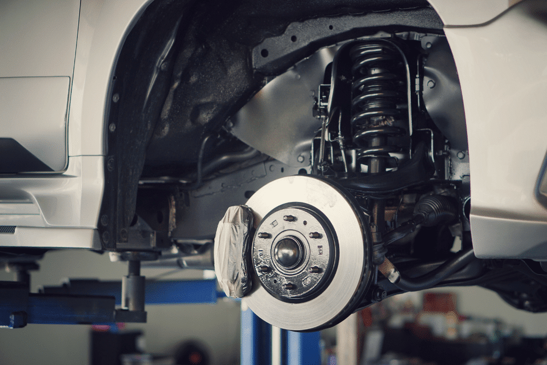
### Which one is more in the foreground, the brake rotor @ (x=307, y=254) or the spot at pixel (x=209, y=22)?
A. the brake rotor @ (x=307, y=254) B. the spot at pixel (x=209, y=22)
A.

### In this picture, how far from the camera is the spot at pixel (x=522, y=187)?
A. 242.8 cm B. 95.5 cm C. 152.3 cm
C.

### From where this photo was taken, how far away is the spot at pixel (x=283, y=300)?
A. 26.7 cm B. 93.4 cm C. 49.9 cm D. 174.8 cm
D.

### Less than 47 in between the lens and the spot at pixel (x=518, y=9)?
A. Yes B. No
B.

